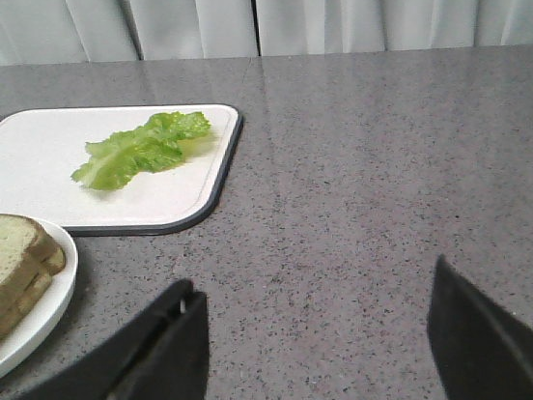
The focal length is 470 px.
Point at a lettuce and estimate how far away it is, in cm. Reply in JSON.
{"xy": [149, 148], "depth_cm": 49.9}
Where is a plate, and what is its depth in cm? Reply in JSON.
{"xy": [40, 322], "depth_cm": 33.8}
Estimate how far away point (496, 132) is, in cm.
52.7
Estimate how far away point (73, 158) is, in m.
0.525
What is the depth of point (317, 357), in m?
0.308
